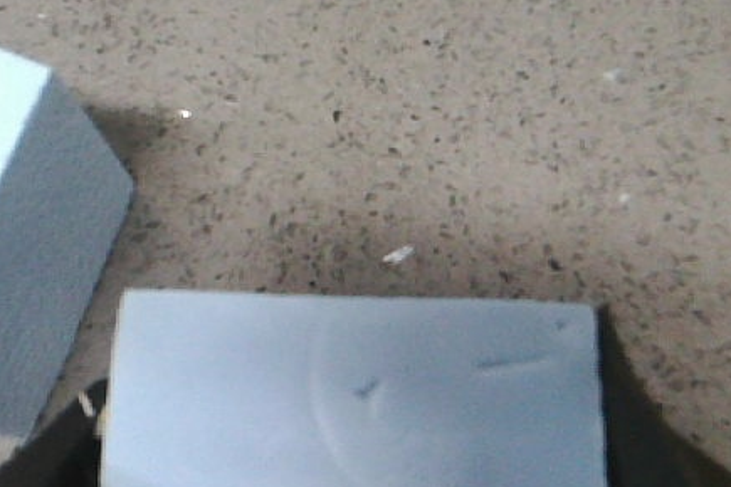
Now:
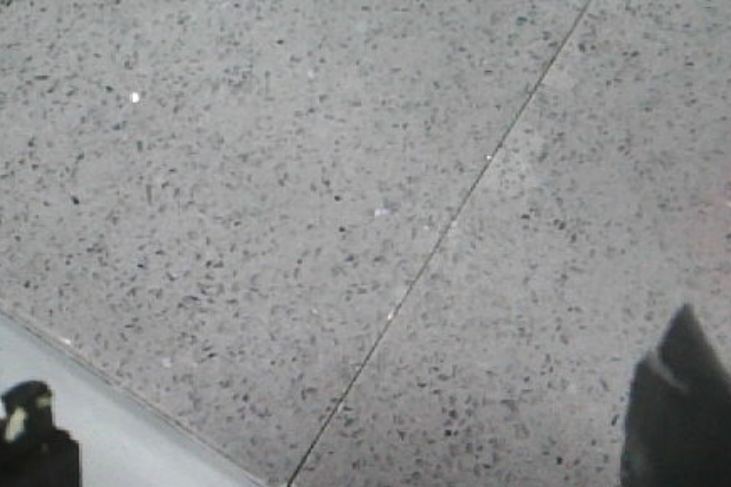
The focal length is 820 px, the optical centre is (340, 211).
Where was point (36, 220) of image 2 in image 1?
out of view
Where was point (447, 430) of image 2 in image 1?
out of view
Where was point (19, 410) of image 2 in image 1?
on the gripper
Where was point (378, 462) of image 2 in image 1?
out of view
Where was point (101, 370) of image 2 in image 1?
out of view
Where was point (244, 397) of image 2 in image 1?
out of view
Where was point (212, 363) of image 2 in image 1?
out of view
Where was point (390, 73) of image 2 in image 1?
out of view
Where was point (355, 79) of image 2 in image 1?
out of view
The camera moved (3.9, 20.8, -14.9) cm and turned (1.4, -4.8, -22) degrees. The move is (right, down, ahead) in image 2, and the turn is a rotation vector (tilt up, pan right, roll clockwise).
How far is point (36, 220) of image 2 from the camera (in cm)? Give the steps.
In image 1: out of view, so can't triangulate
Depth by eye ~ 25.2 cm
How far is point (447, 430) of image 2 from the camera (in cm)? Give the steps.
In image 1: out of view, so can't triangulate
Depth by eye ~ 23.5 cm
